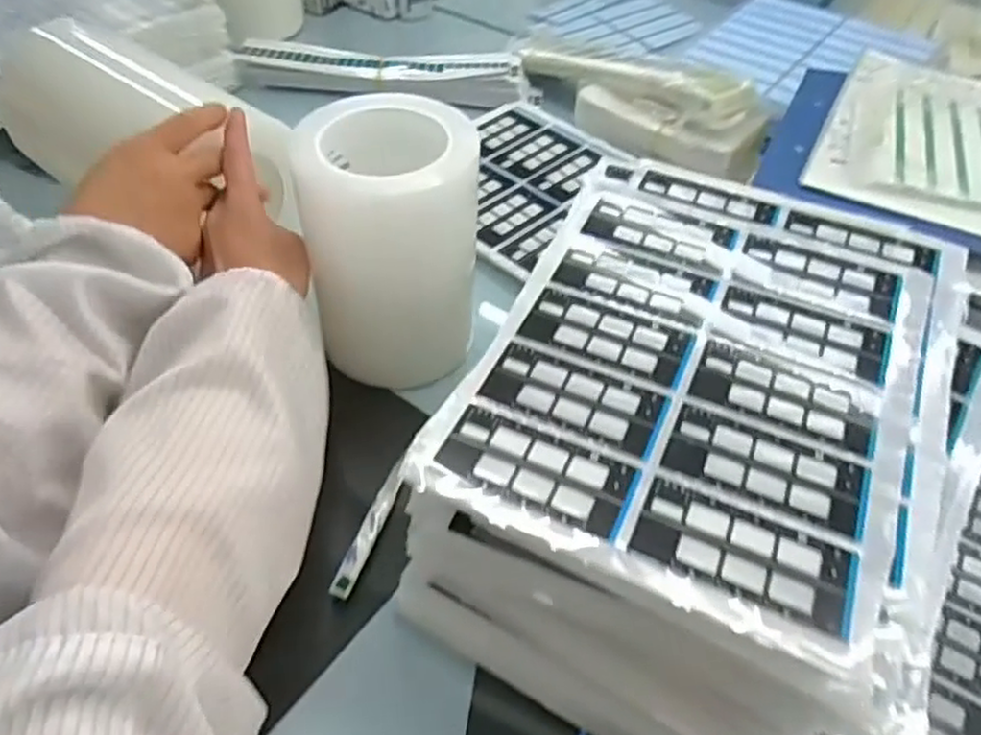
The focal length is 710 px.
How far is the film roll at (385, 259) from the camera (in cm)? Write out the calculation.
Endpoints: (389, 93), (387, 389)
Physical size: about 20.1 cm
Size in the image = sqrt((389 - 387)^2 + (389 - 93)^2) = 296 px
Distance = focal length * physical size / size in the image = 710 * 20.1 / 296 = 48.2 cm
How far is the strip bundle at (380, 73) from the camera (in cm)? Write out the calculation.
Endpoints: (237, 67), (527, 82)
Physical size: about 32.1 cm
Size in the image = sqrt((527 - 237)^2 + (82 - 67)^2) = 290 px
Distance = focal length * physical size / size in the image = 710 * 32.1 / 290 = 78.6 cm
